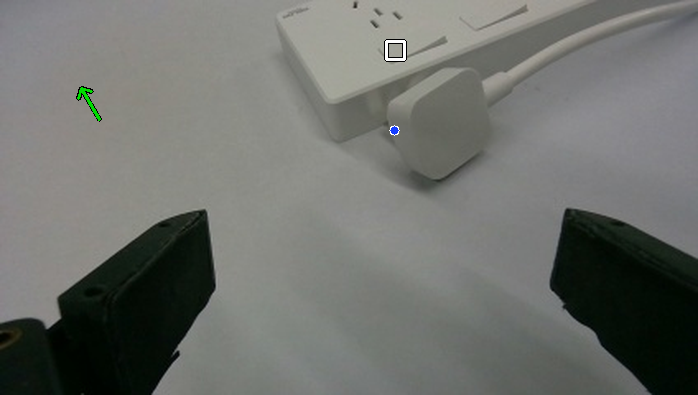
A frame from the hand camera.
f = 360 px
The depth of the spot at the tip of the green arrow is 230 millimeters.
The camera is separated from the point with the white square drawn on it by 165 millimeters.
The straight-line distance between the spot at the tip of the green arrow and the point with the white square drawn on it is 206 millimeters.
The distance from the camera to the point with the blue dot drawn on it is 143 millimeters.
